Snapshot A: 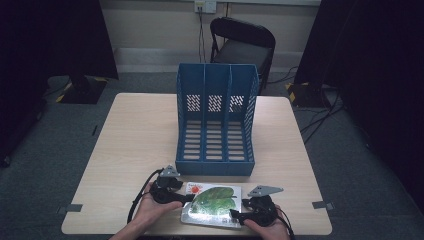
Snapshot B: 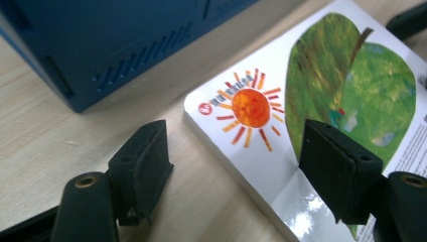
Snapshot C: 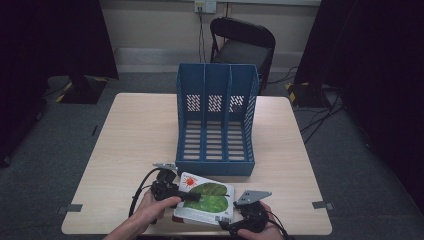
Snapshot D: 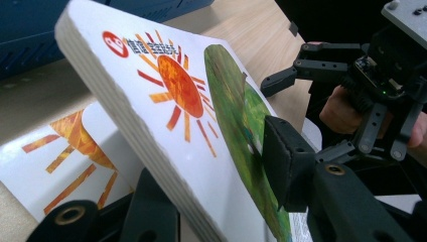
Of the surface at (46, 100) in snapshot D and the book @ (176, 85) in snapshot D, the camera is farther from the surface at (46, 100) in snapshot D.
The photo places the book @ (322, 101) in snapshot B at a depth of 0.125 meters.
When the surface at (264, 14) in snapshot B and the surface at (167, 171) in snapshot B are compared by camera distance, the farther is the surface at (264, 14) in snapshot B.
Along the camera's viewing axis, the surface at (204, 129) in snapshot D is 0.074 meters out.
